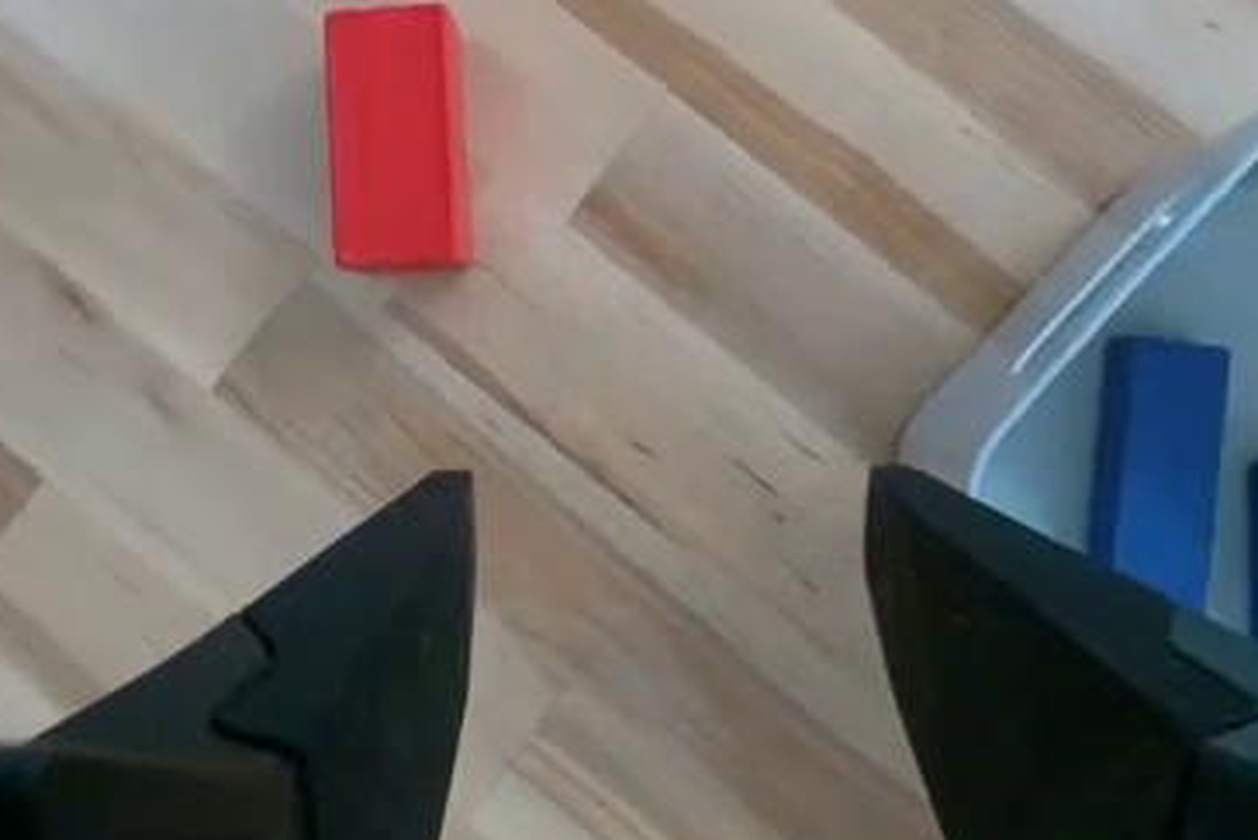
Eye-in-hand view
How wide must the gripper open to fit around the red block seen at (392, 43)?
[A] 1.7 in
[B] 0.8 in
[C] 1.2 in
[C]
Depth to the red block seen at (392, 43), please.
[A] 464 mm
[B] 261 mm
[B]
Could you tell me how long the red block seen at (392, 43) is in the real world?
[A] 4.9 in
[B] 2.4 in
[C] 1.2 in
[B]
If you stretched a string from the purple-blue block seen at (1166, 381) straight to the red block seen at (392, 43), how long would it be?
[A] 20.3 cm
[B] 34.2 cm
[A]
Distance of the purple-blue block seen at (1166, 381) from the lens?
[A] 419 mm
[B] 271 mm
[B]
